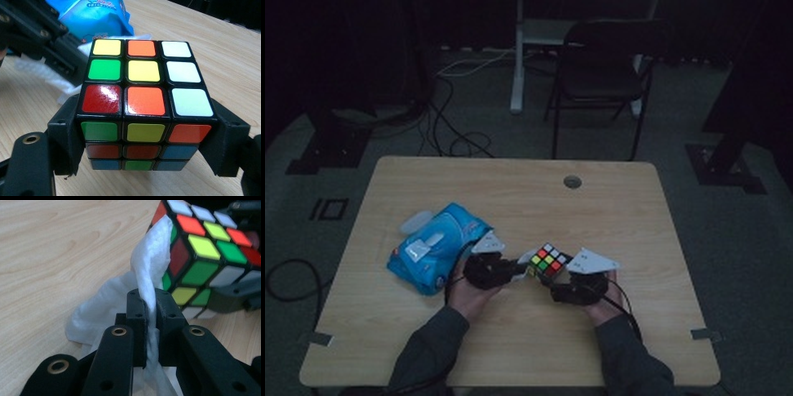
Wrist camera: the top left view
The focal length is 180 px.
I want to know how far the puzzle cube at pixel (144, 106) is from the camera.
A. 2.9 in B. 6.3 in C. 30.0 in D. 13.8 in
A
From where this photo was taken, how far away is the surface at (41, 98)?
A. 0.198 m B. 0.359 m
A
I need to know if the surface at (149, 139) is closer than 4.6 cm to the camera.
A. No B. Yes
A
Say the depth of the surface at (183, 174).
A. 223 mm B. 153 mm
B
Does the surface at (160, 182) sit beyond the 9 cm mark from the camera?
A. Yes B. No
A
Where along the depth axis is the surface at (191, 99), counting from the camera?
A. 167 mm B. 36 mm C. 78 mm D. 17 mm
C
